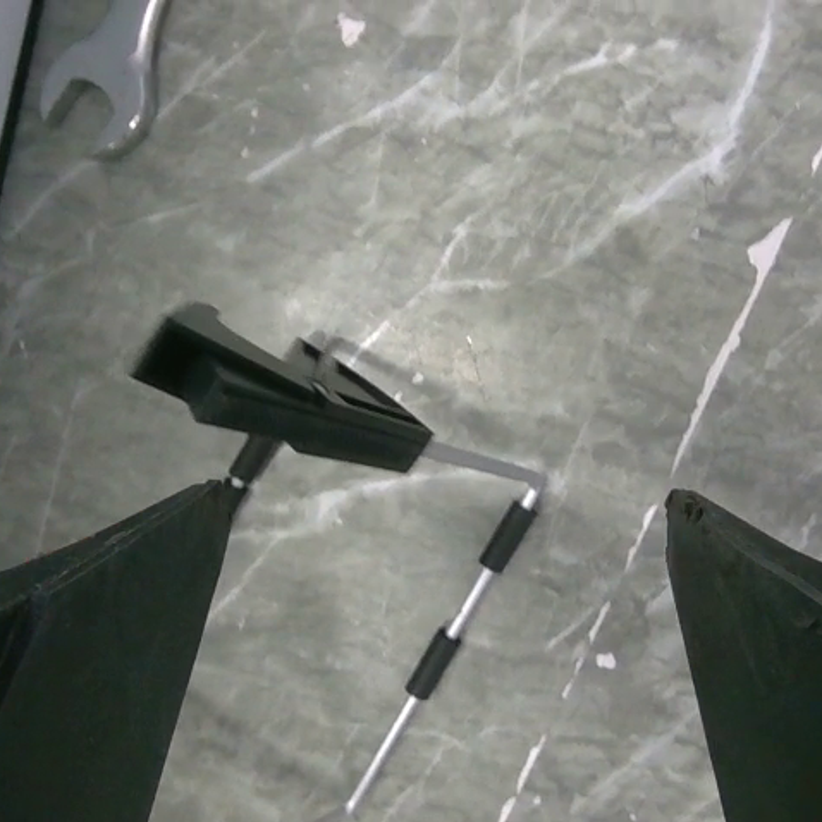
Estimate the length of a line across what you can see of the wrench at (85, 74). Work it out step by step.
True size ≈ 4.5 cm
Endpoints: (48, 71), (156, 82)
Size in the image = √((156 − 48)² + (82 − 71)²) = 109 px
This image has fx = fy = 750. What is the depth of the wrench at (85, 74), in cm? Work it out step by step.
Depth = focal length × true size ÷ size in the image = 750 × 4.5 ÷ 109 = 31.0 cm
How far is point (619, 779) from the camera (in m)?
0.28
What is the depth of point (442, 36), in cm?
28.2
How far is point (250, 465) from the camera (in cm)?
28.7
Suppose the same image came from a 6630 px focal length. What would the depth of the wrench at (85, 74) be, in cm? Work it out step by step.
Depth = focal length × true size ÷ size in the image = 6630 × 4.5 ÷ 109 = 273.7 cm
